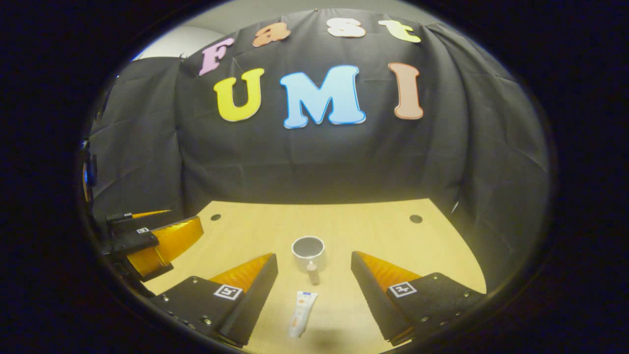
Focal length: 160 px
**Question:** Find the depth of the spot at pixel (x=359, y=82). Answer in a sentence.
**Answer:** In camera coordinates, the spot at pixel (x=359, y=82) has a depth of 49.2 centimetres.

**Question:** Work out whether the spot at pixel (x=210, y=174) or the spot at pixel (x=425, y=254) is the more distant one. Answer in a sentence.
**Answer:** In terms of distance to the camera, between the spot at pixel (x=210, y=174) and the spot at pixel (x=425, y=254) the larger belongs to the spot at pixel (x=210, y=174).

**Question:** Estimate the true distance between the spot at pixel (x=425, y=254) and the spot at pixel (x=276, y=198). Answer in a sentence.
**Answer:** The distance from the spot at pixel (x=425, y=254) to the spot at pixel (x=276, y=198) is 69.4 centimetres.

